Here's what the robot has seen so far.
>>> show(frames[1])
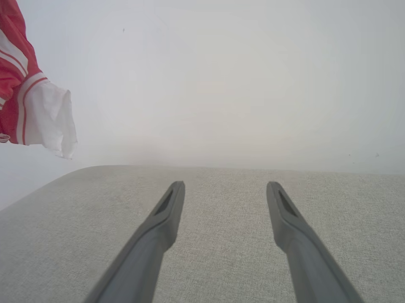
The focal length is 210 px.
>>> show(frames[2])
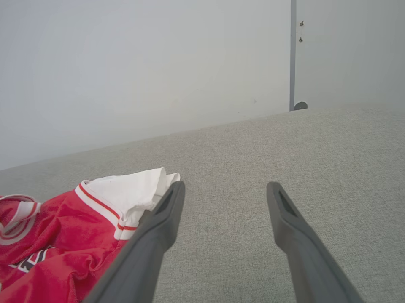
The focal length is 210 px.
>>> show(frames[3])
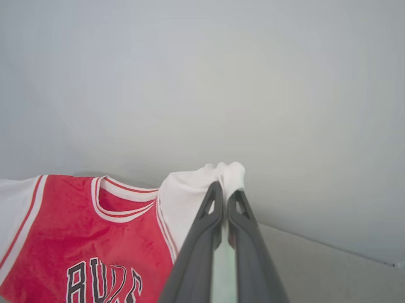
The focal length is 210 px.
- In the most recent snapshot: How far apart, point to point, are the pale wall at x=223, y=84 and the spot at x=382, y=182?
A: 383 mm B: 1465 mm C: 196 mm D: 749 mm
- A: 383 mm
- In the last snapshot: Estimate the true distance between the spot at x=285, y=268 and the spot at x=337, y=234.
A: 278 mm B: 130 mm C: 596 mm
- A: 278 mm
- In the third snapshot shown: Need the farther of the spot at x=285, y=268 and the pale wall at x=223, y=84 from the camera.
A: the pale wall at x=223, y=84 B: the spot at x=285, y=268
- A: the pale wall at x=223, y=84
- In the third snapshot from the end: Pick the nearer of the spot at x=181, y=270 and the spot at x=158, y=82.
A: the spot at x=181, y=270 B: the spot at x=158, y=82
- A: the spot at x=181, y=270
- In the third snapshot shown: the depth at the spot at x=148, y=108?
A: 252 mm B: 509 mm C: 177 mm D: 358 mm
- B: 509 mm
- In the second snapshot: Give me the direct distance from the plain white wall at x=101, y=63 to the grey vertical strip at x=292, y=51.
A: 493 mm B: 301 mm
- A: 493 mm
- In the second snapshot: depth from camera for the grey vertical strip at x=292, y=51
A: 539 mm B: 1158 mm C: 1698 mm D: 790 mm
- A: 539 mm
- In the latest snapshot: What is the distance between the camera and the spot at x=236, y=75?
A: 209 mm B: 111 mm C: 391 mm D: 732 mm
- C: 391 mm
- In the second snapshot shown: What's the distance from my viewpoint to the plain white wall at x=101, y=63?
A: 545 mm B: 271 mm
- A: 545 mm
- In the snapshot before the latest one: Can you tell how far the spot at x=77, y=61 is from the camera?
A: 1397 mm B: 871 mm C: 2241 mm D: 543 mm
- D: 543 mm
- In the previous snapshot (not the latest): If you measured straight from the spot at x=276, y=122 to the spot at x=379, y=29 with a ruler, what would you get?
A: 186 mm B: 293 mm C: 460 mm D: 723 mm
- C: 460 mm
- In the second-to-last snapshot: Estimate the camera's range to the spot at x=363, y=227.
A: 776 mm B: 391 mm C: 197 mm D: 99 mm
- C: 197 mm
